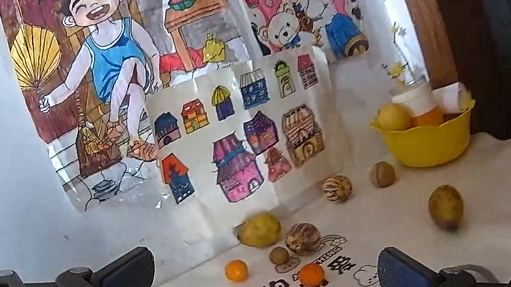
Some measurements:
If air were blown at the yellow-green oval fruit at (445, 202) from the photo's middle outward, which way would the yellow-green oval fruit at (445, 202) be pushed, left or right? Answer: right
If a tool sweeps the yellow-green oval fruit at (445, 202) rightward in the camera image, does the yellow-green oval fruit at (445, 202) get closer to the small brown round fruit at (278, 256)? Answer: no
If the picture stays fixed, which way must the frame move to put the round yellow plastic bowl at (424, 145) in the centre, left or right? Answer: right
